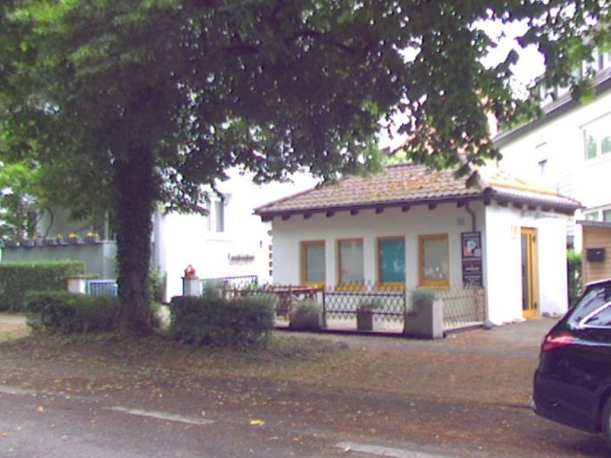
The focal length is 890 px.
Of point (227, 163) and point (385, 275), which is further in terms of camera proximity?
point (385, 275)

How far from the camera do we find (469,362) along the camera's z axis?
42.4 ft

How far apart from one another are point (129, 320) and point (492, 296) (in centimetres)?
811

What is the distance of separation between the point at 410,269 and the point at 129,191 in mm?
7693

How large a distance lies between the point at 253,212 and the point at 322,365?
1523 centimetres

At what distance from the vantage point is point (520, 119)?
14.9 m

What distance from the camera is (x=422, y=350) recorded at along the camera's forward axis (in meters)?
14.9

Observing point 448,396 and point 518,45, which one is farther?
point 448,396

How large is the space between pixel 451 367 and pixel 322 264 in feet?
31.7

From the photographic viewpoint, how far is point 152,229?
49.0 ft

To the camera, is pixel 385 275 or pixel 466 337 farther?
pixel 385 275

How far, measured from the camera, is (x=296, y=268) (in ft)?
72.9

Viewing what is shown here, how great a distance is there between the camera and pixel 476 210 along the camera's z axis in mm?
19072

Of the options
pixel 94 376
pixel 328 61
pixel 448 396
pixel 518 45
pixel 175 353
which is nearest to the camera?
pixel 518 45

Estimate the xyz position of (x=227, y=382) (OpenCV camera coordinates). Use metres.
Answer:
(-1.03, 1.96, 11.71)

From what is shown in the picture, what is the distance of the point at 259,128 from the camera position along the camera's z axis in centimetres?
1717

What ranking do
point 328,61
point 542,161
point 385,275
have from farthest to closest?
point 542,161
point 385,275
point 328,61

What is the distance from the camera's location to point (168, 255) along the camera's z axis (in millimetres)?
25128

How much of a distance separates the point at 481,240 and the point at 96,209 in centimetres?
795

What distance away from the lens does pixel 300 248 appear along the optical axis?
72.8 feet

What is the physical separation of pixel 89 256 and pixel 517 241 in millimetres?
11540

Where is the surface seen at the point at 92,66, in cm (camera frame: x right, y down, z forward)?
(-234, -174, 994)

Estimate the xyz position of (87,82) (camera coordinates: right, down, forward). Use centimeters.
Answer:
(-245, -160, 1012)
